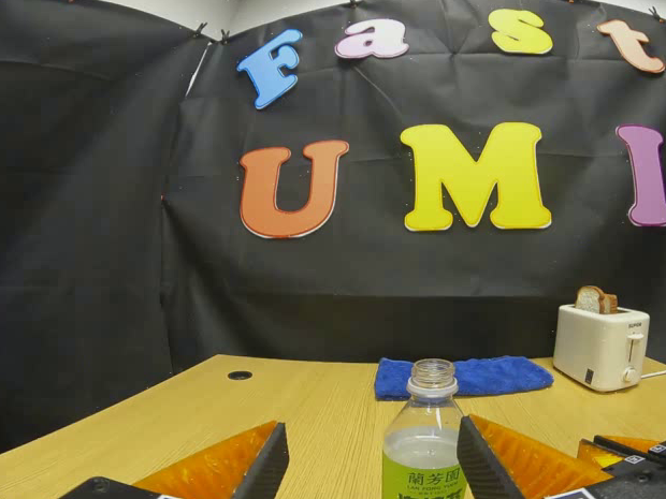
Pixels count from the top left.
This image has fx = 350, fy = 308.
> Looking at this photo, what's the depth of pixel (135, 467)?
27.0 cm
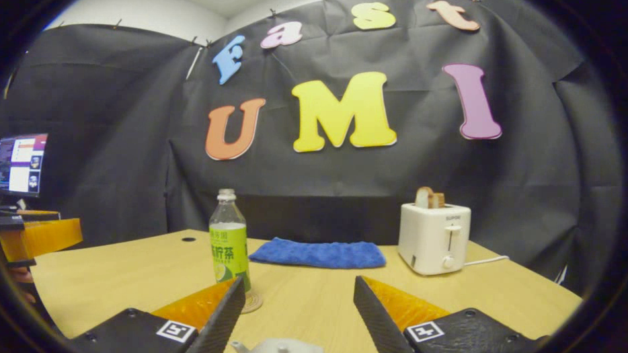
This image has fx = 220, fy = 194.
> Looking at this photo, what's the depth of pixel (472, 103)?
49.4 cm
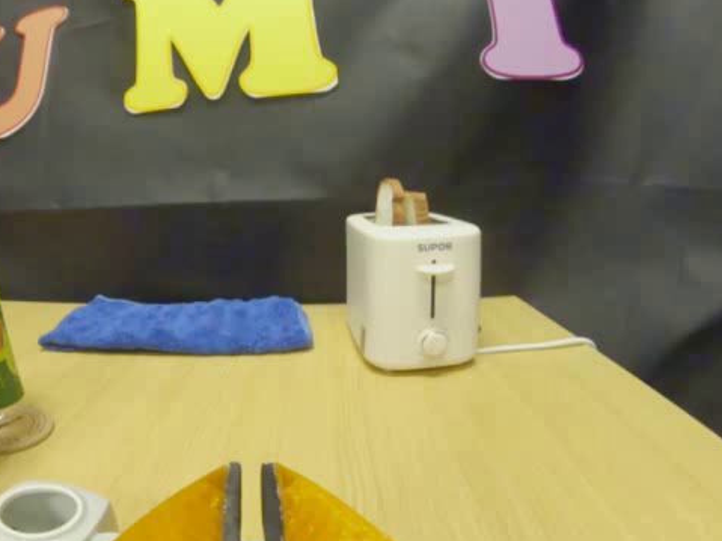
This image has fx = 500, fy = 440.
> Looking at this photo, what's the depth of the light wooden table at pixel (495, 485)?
29.0 cm
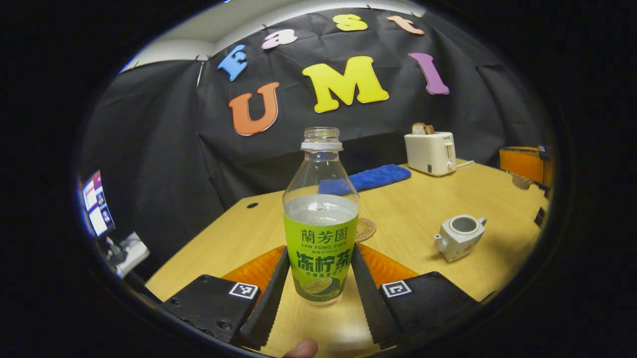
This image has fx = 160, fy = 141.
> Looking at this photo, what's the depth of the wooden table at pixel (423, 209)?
29.2 cm
